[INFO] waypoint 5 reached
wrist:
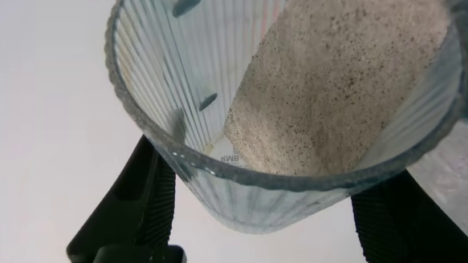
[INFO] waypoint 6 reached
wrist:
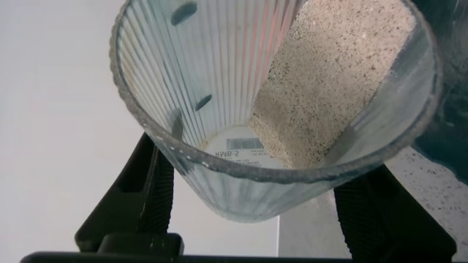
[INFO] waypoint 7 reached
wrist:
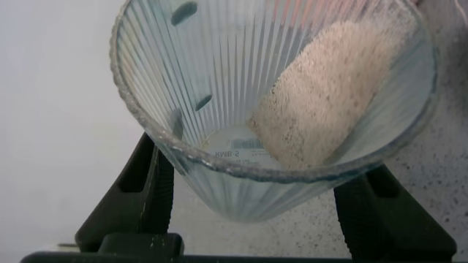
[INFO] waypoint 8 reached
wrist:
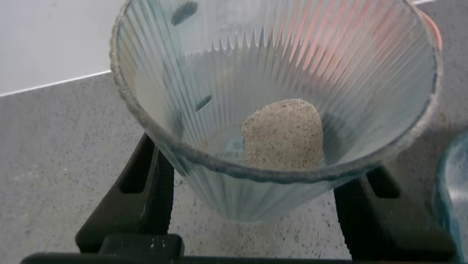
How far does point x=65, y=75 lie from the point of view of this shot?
45 cm, roughly.
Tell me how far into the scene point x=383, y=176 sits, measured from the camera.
Looks like 8 cm.
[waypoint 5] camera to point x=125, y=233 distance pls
Somewhere near 7 cm.
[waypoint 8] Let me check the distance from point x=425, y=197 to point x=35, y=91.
About 65 cm, straight-line.
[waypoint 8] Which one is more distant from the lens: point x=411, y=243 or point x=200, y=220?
The more distant is point x=200, y=220.
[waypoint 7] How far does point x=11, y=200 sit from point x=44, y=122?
~37 cm
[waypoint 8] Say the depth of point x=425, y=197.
24 cm.
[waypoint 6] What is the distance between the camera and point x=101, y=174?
About 57 cm.
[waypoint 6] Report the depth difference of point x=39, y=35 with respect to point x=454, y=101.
Point x=39, y=35 is 30 cm farther back.
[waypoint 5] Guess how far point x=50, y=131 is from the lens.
It's roughly 45 cm from the lens.
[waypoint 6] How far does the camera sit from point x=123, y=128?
I'd say 54 cm.
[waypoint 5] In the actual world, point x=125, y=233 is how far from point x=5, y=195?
Somewhere around 54 cm.
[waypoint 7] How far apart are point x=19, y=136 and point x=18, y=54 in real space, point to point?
It's about 21 cm.
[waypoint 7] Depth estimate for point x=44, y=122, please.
The depth is 52 cm.
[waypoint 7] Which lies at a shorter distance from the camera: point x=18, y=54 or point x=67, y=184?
point x=18, y=54
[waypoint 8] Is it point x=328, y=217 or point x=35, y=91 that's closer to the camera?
Looks like point x=328, y=217.
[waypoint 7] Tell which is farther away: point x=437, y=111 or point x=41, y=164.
point x=41, y=164
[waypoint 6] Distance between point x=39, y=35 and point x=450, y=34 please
Looks like 61 cm.
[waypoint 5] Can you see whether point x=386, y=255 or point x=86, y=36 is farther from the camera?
That would be point x=86, y=36.
